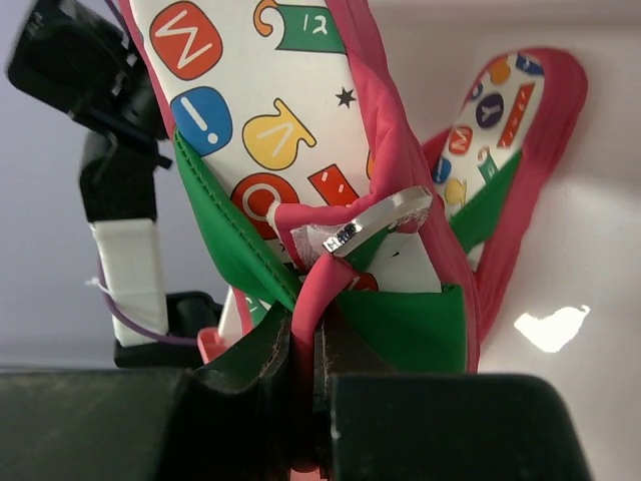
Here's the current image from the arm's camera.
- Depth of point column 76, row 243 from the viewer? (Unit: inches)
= 32
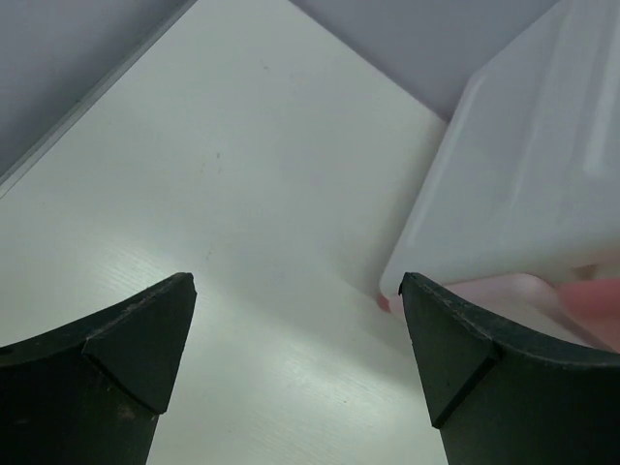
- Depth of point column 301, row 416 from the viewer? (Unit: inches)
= 17
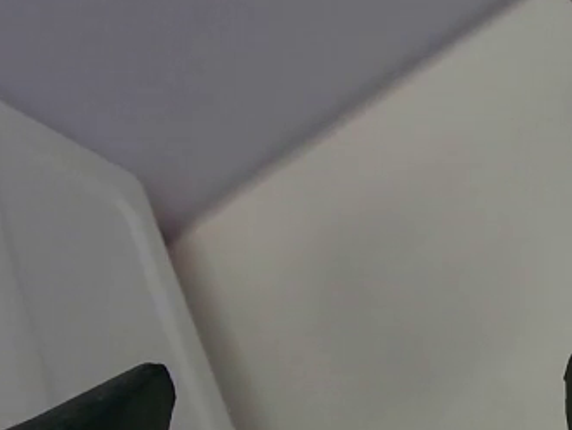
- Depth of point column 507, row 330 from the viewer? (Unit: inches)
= 19
